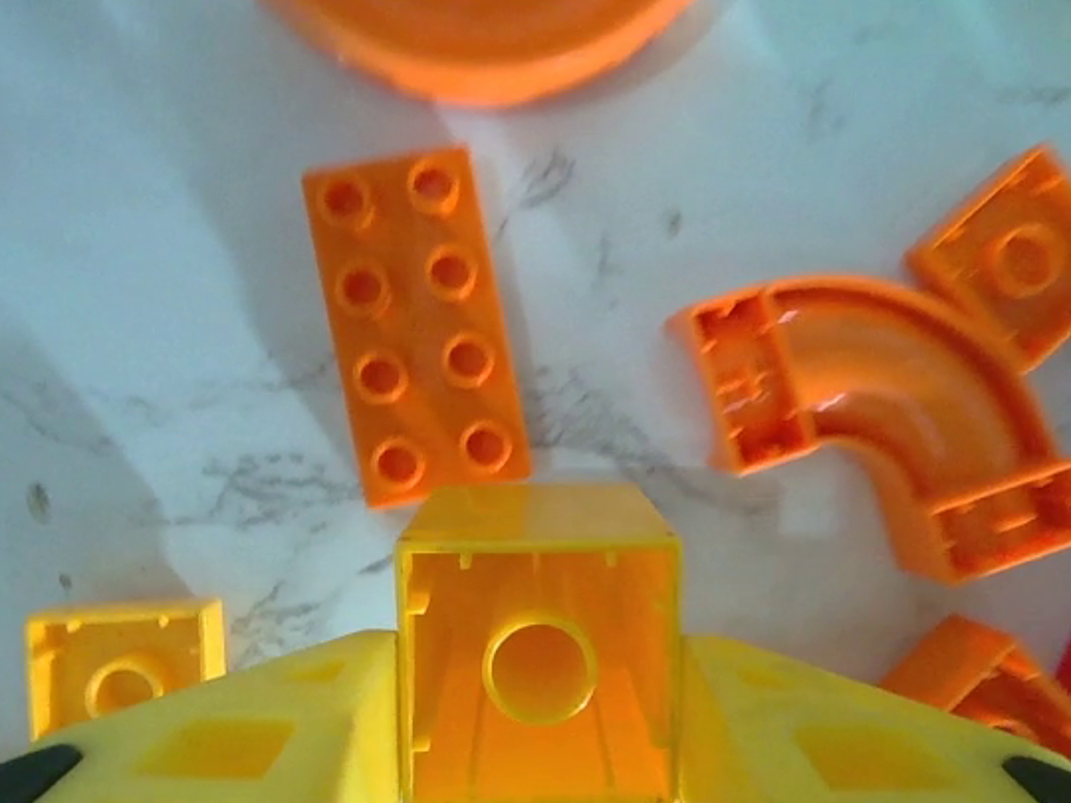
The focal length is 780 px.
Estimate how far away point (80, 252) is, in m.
0.148
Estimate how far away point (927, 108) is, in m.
0.159
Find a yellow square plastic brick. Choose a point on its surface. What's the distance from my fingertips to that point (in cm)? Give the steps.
Where the fingertips would meet: at (540, 672), depth ≈ 9.5 cm
Yellow square plastic brick: at (538, 587), depth ≈ 9.4 cm
Ahead = object depth - fingertip depth = 9.4 - 9.5 = -0.1 cm
Right of the fingertips ≈ 0.0 cm
Down from the fingertips ≈ -1.1 cm
Total distance = √(ahead² + right² + down²) = √((-0.1)² + 0.0² + (-1.1)²) = 1.1 cm
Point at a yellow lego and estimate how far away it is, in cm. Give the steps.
Position in the image: (106, 657)
Edges: (27, 674), (223, 659)
Apparent size = √((223 - 27)² + (674 - 659)²) = 197 px
Real size ≈ 3.3 cm
Distance = focal length · real size / apparent size = 780 · 3.3 / 197 = 13.1 cm
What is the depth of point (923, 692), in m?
0.141
